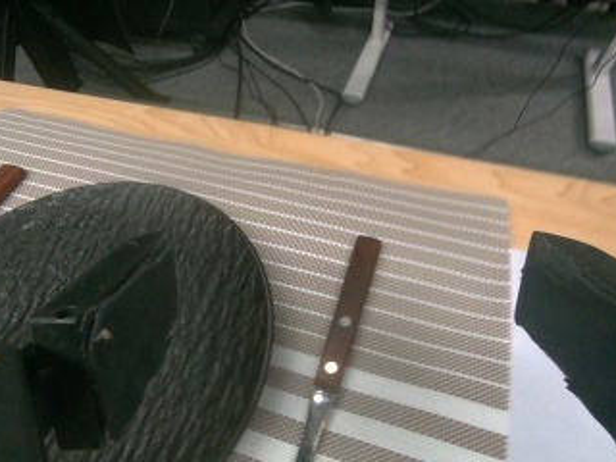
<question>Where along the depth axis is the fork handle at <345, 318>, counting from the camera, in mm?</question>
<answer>231 mm.</answer>
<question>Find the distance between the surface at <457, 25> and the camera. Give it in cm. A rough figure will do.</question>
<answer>160 cm.</answer>
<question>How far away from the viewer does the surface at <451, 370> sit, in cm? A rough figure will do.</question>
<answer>22 cm.</answer>
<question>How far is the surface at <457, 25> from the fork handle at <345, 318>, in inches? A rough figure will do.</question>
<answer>67 in.</answer>
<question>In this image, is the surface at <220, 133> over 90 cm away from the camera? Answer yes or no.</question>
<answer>No.</answer>
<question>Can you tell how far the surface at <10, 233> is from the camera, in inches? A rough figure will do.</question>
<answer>10 in.</answer>
